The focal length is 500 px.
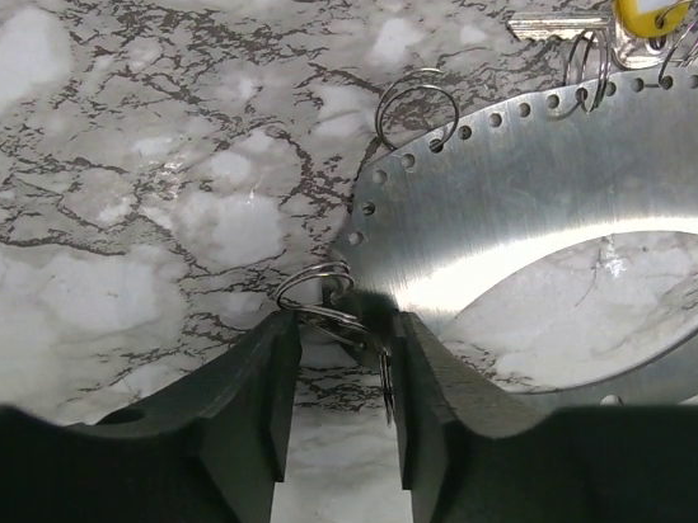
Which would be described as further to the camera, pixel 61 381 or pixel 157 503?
pixel 61 381

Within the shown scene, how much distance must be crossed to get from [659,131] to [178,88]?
148 mm

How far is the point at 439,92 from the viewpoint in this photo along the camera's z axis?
0.146 meters

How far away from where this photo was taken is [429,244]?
0.155 meters

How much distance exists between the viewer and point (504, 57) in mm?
146

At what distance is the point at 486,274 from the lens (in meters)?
0.159

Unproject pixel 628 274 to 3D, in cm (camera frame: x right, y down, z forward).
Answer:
(9.5, 0.5, 16.5)

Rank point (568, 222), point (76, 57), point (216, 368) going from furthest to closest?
point (568, 222) → point (76, 57) → point (216, 368)

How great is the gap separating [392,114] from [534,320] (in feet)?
0.269

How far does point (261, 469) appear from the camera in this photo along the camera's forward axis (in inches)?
4.02

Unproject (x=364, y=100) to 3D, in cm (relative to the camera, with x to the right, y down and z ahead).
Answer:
(0.4, -4.7, 14.4)

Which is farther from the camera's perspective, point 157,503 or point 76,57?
point 76,57

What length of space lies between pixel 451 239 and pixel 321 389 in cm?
6.3

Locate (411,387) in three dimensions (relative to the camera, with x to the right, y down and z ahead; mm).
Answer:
(13, 26, 104)

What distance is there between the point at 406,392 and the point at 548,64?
10.7cm

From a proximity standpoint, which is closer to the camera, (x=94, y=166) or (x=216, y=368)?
(x=216, y=368)

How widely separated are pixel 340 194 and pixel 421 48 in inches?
1.91

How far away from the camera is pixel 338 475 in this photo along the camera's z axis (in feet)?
0.547

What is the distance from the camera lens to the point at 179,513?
6.1 centimetres

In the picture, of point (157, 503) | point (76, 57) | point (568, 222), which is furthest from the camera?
point (568, 222)

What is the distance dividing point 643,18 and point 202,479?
168 mm

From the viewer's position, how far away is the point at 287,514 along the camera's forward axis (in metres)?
0.167

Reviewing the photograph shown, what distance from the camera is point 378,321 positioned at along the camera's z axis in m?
0.158
